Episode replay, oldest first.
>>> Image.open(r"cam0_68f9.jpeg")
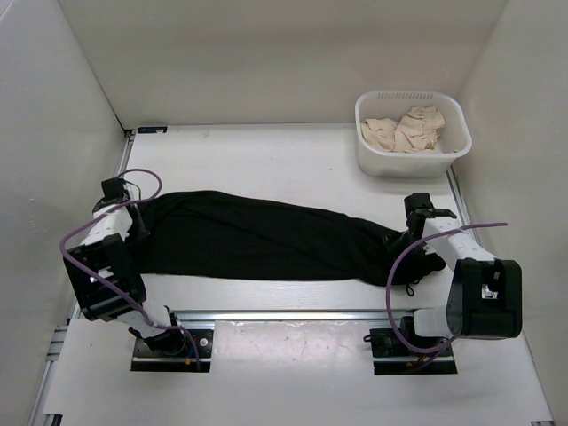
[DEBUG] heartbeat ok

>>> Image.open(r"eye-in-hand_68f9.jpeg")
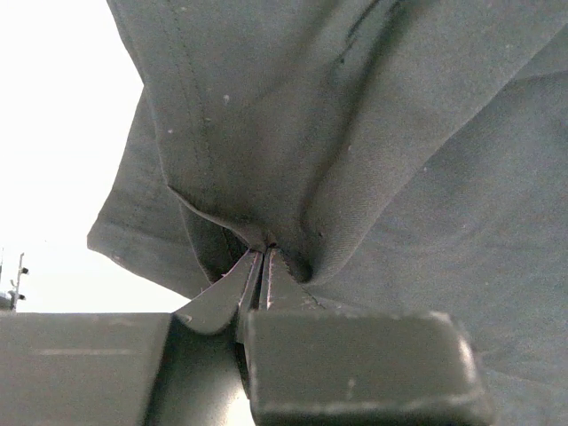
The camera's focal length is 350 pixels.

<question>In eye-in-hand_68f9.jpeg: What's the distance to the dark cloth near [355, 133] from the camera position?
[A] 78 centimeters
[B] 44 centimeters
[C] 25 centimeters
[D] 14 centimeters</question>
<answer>[D]</answer>
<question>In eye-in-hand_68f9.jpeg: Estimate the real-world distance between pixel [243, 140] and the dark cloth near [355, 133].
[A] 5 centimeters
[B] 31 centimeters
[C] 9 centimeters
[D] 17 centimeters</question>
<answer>[A]</answer>
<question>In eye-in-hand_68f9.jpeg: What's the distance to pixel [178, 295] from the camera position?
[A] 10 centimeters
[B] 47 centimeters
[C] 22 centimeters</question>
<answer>[C]</answer>
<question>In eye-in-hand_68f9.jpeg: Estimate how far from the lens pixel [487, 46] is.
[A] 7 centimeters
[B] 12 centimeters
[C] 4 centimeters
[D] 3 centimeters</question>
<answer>[B]</answer>
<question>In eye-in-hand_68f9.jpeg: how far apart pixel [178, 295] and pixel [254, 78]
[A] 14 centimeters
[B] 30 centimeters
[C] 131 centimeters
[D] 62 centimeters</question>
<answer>[A]</answer>
